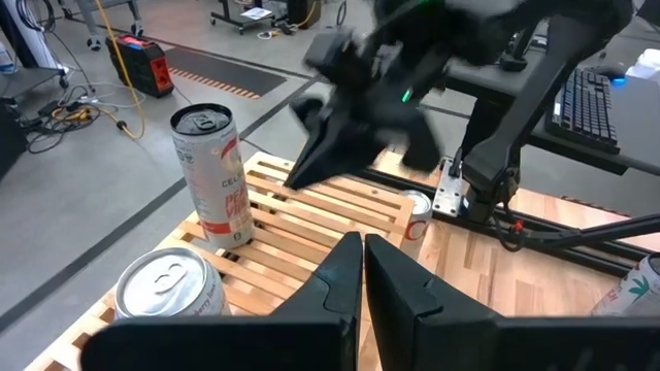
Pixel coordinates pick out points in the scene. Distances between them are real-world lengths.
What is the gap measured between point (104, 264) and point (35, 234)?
453mm

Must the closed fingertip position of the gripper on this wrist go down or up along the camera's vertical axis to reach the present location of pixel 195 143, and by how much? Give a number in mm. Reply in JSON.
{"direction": "up", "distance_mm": 57}

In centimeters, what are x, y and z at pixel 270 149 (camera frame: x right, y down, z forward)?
(-42.4, -26.4, 227.8)

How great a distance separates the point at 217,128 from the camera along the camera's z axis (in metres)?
0.293

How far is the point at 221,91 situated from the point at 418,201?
2.751 m

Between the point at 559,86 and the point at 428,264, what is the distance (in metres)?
0.342

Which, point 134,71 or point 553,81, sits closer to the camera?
point 553,81

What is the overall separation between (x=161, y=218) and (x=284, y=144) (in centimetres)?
92.7

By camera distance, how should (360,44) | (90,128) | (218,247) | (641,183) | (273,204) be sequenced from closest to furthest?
(360,44) → (218,247) → (273,204) → (641,183) → (90,128)

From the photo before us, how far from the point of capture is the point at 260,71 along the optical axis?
126.43 inches

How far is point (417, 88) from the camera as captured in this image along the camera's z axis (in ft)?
1.043

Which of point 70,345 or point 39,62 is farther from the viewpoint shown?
point 39,62

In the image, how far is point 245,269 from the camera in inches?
14.25

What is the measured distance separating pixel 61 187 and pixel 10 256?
1.625ft

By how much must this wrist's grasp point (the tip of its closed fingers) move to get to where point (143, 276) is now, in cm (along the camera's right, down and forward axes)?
(-13.0, 3.7, 10.1)

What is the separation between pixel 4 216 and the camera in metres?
1.724

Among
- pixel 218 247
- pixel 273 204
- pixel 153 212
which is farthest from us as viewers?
pixel 153 212

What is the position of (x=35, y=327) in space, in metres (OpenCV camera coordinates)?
(-1.170, 0.546, 1.302)

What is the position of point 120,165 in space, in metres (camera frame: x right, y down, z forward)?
(-1.341, -0.147, 2.089)

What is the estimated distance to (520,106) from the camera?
20.48 inches

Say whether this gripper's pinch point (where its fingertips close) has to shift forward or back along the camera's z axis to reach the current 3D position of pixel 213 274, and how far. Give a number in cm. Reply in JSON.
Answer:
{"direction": "forward", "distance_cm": 11.5}

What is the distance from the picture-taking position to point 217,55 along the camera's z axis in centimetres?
347.8

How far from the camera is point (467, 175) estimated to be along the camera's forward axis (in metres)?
0.601

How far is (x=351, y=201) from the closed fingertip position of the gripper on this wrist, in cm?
34.1

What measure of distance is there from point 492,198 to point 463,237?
0.093 m

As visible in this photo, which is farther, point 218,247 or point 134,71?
point 134,71

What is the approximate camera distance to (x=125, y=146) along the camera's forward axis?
2.241 metres
